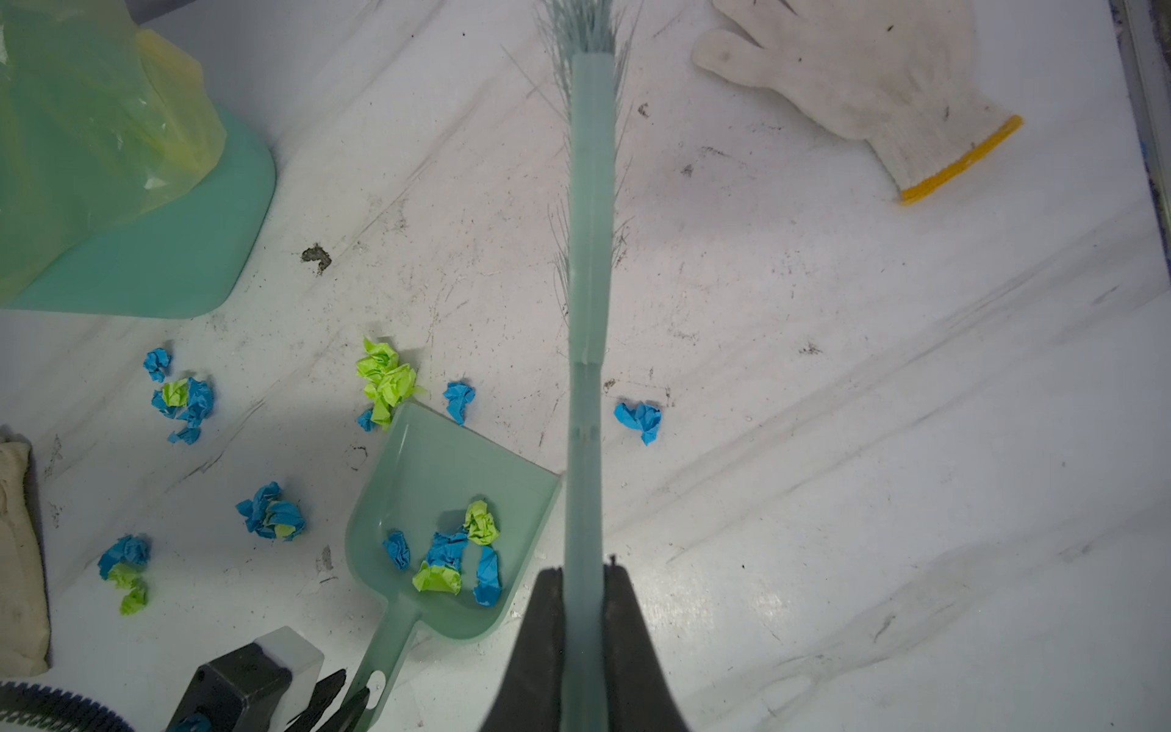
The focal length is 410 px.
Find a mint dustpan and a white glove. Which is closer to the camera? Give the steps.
Mint dustpan: at (441, 468), depth ≈ 33.1 cm
White glove: at (868, 62), depth ≈ 26.8 cm
Comparison: 26.8 < 33.1
Answer: white glove
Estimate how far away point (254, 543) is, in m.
0.37
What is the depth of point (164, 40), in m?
0.28
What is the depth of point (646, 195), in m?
0.30
